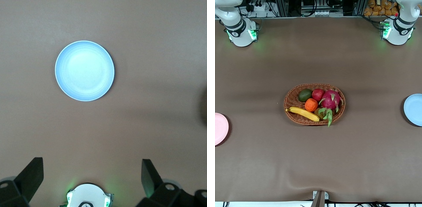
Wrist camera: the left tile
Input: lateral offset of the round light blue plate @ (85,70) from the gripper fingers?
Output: 5.2 cm left
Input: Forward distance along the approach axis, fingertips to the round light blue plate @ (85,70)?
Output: 42.2 cm
